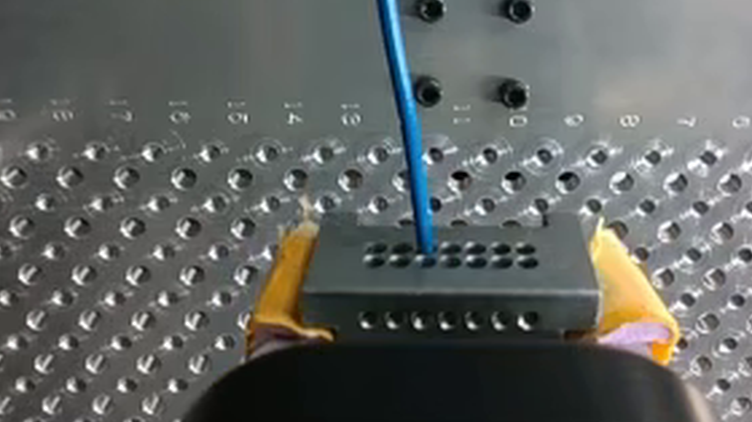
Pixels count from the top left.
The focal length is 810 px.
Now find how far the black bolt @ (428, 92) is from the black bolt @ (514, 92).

About 3.0 cm

